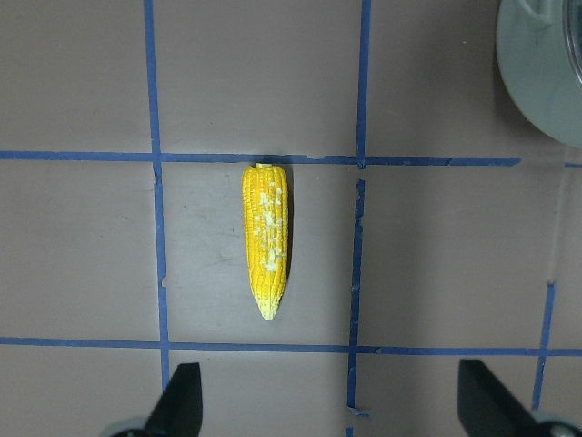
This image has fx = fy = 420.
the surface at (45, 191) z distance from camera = 0.50 metres
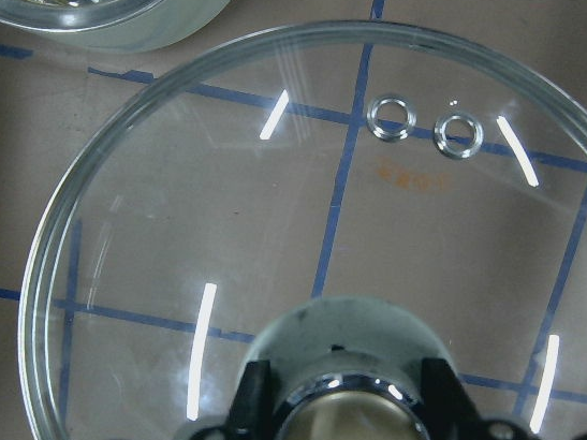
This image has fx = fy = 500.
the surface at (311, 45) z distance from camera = 0.21 metres
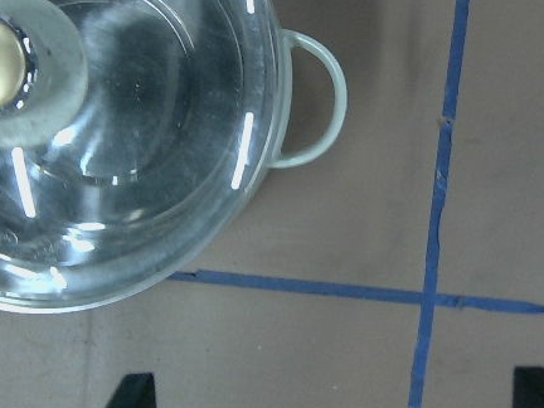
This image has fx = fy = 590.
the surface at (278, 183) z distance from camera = 0.43 metres
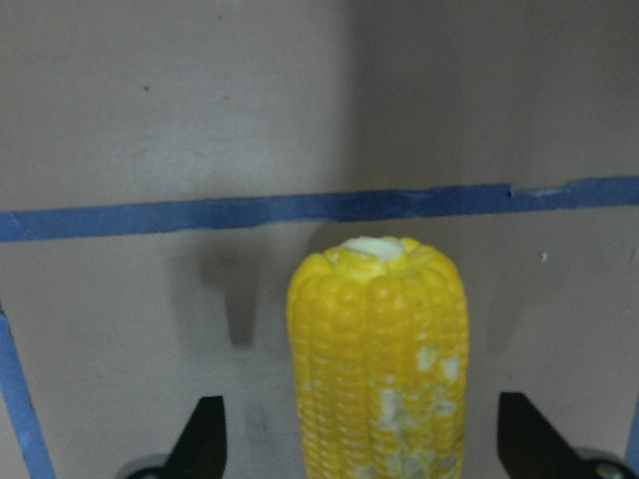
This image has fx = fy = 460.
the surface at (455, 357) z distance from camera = 0.12 metres
